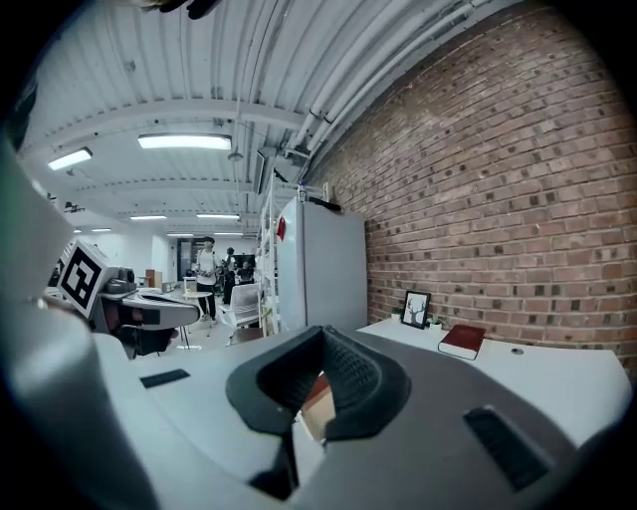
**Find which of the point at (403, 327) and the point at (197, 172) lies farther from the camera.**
The point at (197, 172).

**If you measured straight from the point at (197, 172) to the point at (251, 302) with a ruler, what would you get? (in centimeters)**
About 273.3 cm.

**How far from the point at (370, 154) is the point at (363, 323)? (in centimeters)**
About 134.3 cm.

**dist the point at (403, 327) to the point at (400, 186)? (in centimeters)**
About 87.0 cm.

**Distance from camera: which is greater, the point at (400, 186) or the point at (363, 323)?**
The point at (363, 323).

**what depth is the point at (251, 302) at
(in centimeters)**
About 182.3 cm.

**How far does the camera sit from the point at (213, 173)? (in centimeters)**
About 242.1 cm.

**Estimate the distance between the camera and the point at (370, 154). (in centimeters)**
About 109.4 cm.

